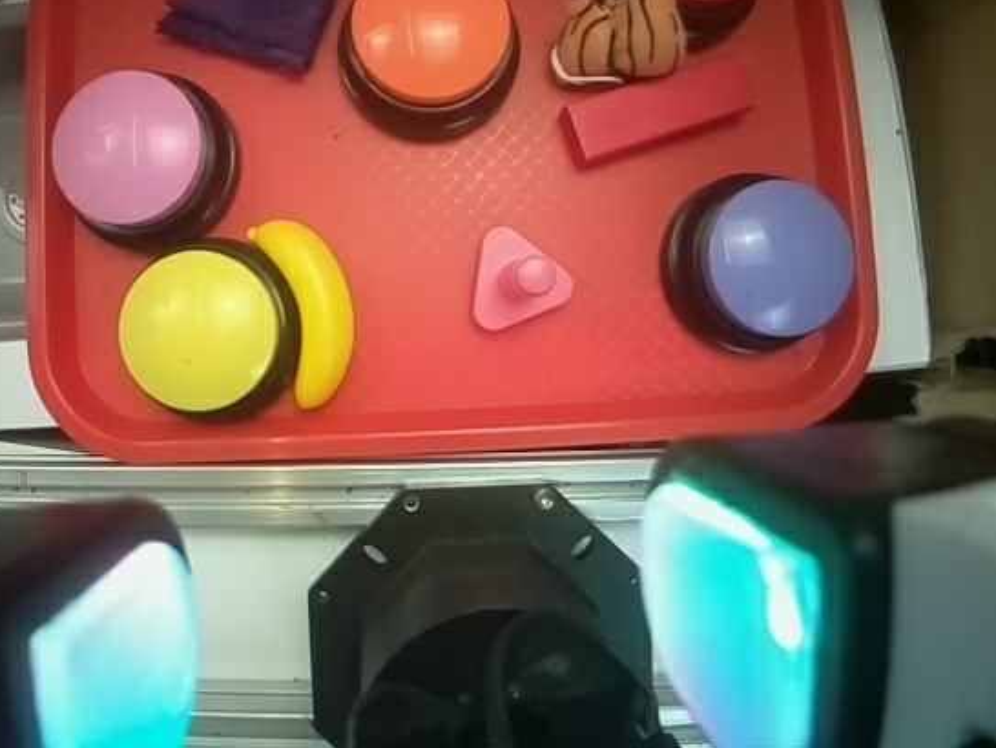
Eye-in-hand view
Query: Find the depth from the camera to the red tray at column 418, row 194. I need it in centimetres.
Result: 29.4 cm
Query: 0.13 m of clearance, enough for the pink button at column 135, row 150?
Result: Yes
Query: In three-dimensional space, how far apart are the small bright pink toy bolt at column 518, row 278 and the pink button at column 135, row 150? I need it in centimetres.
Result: 17.6 cm
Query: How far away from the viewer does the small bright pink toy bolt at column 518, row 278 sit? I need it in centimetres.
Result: 24.0 cm
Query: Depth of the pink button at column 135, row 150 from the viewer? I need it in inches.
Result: 10.3 in
